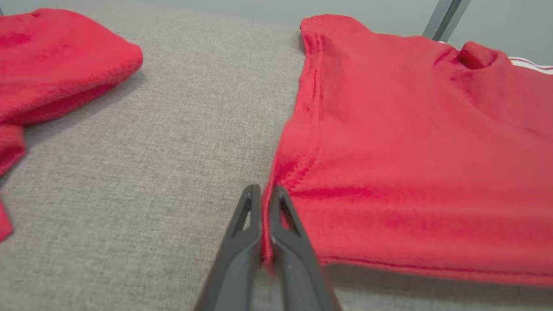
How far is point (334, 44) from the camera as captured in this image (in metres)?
0.242

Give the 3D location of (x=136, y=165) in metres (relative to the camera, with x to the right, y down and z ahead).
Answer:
(-0.075, 0.005, 0.149)

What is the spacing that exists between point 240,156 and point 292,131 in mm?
33

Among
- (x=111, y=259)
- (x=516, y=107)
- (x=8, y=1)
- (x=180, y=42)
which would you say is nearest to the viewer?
(x=111, y=259)

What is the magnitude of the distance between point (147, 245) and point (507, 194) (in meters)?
0.181

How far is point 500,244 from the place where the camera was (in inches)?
4.93

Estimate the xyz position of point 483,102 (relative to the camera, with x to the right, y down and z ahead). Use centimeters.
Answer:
(15.8, -4.0, 21.5)

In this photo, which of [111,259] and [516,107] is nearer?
[111,259]

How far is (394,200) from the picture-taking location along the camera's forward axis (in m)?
0.140

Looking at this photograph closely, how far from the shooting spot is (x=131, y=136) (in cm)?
16.3

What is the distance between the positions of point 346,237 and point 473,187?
8.1cm

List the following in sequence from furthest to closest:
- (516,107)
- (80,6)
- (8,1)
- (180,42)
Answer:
(8,1) > (80,6) > (180,42) > (516,107)

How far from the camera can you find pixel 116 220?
0.419 feet

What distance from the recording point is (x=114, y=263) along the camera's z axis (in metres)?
0.116

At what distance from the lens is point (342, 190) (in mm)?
138

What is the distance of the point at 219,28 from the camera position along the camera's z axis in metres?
0.296

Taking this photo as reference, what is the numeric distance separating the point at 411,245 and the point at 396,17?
59.5cm

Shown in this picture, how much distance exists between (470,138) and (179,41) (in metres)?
0.246

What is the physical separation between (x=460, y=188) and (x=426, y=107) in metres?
0.072

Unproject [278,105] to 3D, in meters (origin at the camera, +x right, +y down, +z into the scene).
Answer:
(0.001, -0.035, 0.200)

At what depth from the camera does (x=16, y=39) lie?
177 mm

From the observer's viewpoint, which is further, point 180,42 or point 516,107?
point 180,42
